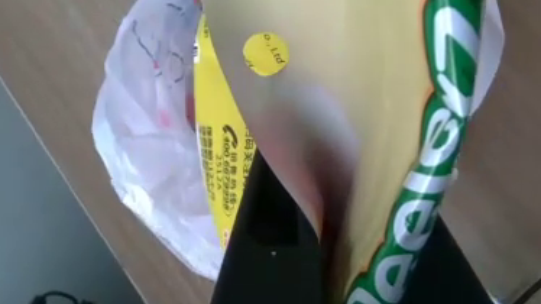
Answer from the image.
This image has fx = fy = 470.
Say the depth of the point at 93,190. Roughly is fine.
Its depth is about 38 cm.
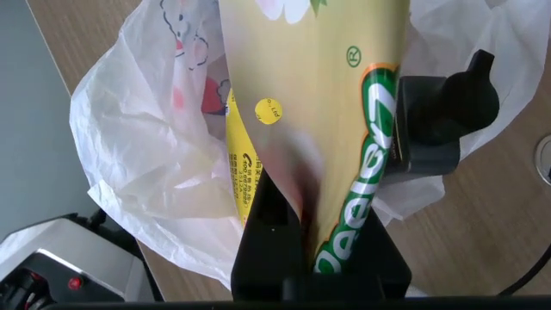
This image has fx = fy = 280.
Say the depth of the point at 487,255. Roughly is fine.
Its depth is about 24 cm.
